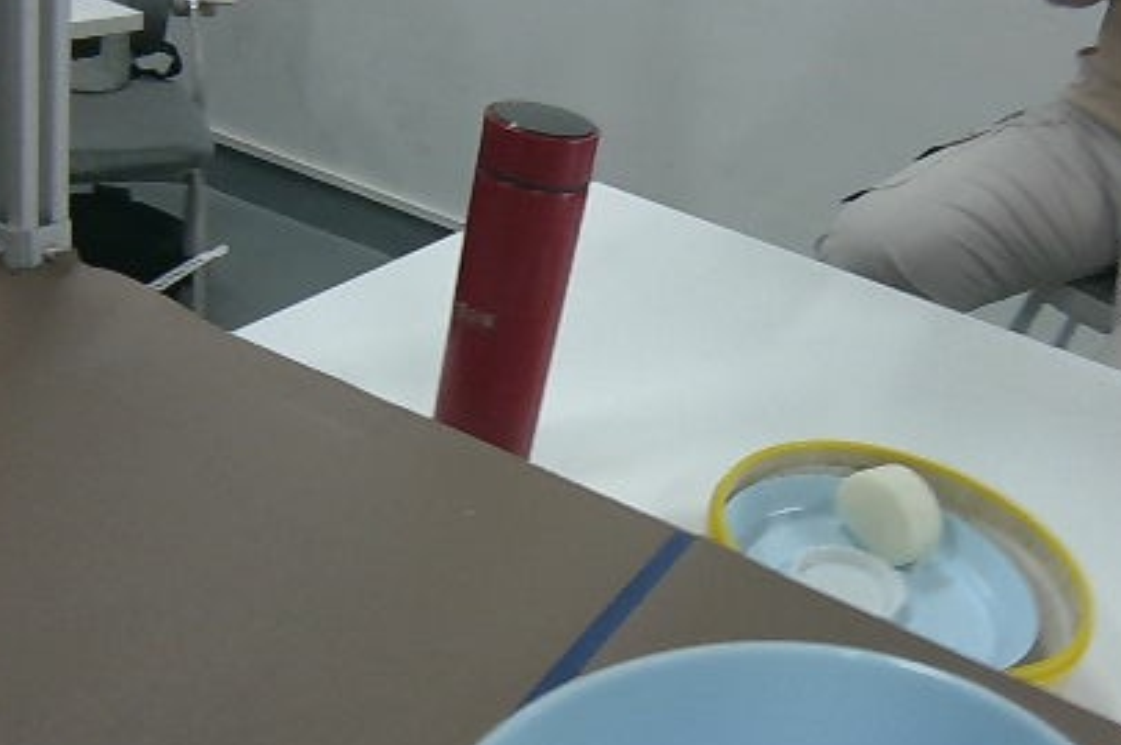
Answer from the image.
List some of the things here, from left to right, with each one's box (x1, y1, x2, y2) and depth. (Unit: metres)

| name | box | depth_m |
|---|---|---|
| red thermos bottle | [436, 102, 599, 455] | 0.687 |
| light blue plate | [726, 472, 1041, 670] | 0.758 |

